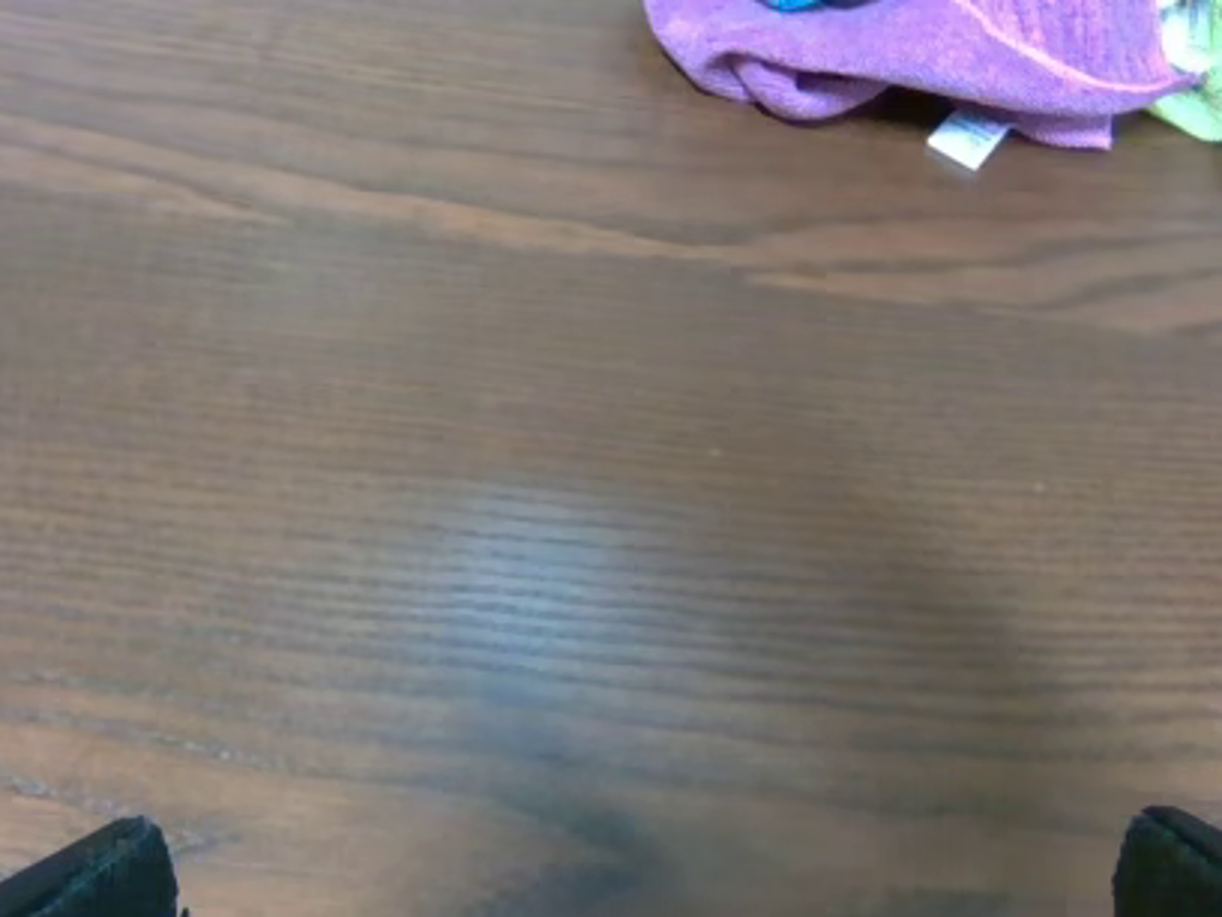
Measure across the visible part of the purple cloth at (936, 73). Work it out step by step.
Actual span ≈ 17.8 cm
Edges: (687, 73), (1178, 73)
Span in the image = 1178 - 687 = 491 px
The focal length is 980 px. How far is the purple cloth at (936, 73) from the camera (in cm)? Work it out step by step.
Depth = focal length * actual span / span in the image = 980 * 17.8 / 491 = 35.5 cm
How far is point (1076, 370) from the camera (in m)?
0.295
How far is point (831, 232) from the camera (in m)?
0.318
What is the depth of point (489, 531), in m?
0.237
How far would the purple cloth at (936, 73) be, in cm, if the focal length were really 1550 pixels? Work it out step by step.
Depth = focal length * actual span / span in the image = 1550 * 17.8 / 491 = 56.2 cm
